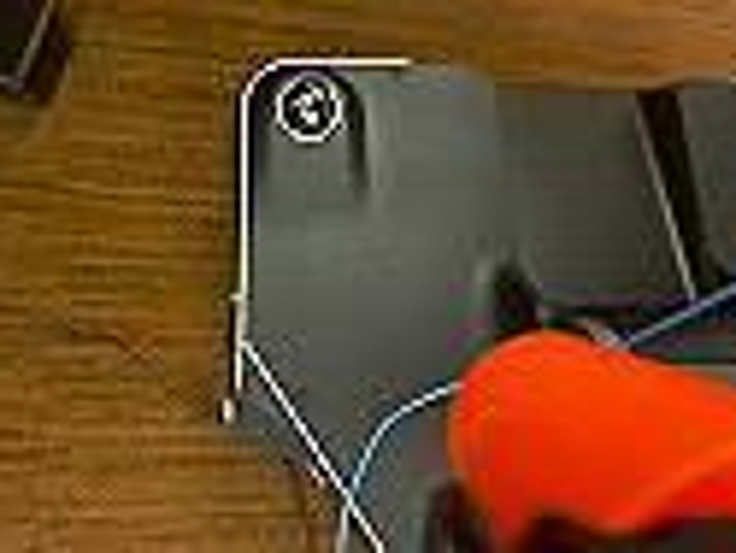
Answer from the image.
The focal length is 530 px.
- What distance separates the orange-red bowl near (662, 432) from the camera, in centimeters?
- 11.1 cm
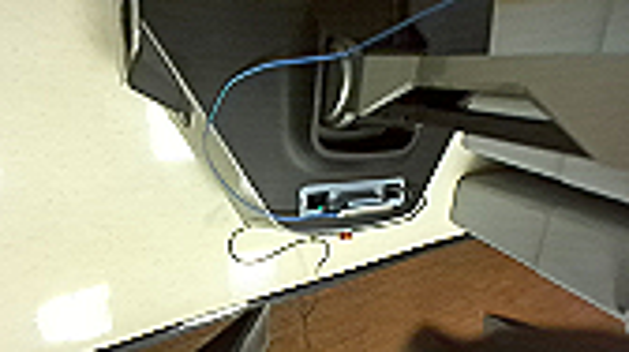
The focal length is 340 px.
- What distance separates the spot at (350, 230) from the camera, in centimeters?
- 59.7 cm
